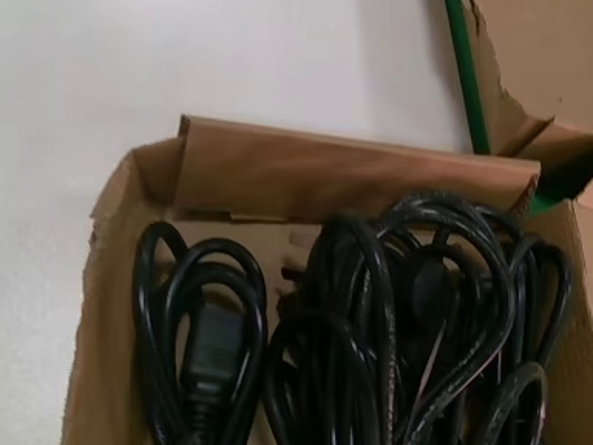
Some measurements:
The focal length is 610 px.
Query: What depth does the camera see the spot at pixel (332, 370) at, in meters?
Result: Its depth is about 0.217 meters.
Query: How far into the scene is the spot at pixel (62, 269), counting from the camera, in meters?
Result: It's roughly 0.274 meters from the lens.
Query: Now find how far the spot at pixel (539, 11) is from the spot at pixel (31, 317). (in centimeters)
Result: approx 37.0 centimeters
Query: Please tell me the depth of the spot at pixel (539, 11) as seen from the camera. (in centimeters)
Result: Maybe 41.0 centimeters.
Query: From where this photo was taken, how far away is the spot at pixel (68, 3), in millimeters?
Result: About 328 millimeters from the camera.
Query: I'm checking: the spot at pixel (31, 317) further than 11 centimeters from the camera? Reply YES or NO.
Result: YES
